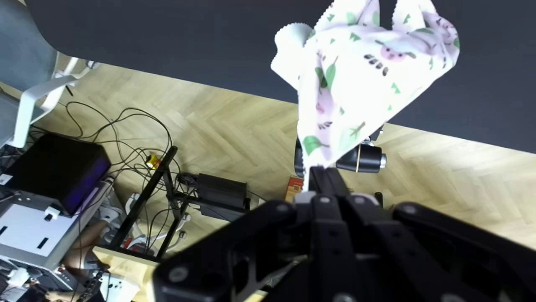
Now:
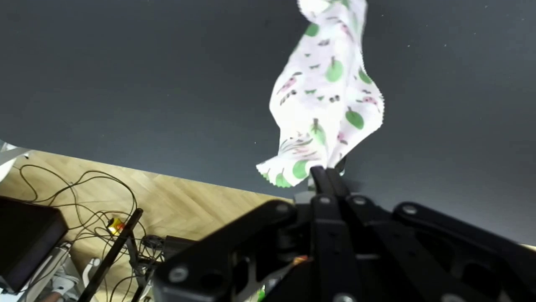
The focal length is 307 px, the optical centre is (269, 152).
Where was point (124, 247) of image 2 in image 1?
[161, 183]
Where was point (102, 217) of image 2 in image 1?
[141, 154]
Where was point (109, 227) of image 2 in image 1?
[147, 163]
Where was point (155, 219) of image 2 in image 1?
[188, 157]
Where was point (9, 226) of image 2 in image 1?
[60, 158]
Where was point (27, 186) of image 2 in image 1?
[73, 122]
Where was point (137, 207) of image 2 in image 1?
[172, 145]
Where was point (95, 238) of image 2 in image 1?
[134, 174]
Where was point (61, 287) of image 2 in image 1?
[107, 216]
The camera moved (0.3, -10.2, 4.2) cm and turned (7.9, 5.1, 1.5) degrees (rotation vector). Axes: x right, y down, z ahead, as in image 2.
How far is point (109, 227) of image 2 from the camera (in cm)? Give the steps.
In image 1: (147, 163)
Lens distortion: small
With the camera's turn undone = (147, 163) rotated by (-7.9, -5.1, -1.5) degrees = (113, 211)
Parallax in y = 211 - 227 = -16 px
Pixels from centre = 211 - 152 = 59 px
Depth = (focal length * move down - pixels from centre * move ahead) / parallax = (307 * (-10.2) - 59 * 4.2) / (-16) = (-3131.4 - 247.8) / (-16) = -3379.2 / (-16) = 211.2 cm
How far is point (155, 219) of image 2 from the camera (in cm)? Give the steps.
In image 1: (188, 157)
Lens distortion: small
With the camera's turn undone = (188, 157) rotated by (-7.9, -5.1, -1.5) degrees = (157, 203)
Parallax in y = 203 - 219 = -16 px
Pixels from centre = 203 - 152 = 51 px
Depth = (focal length * move down - pixels from centre * move ahead) / parallax = (307 * (-10.2) - 51 * 4.2) / (-16) = (-3131.4 - 214.2) / (-16) = -3345.6 / (-16) = 209.1 cm
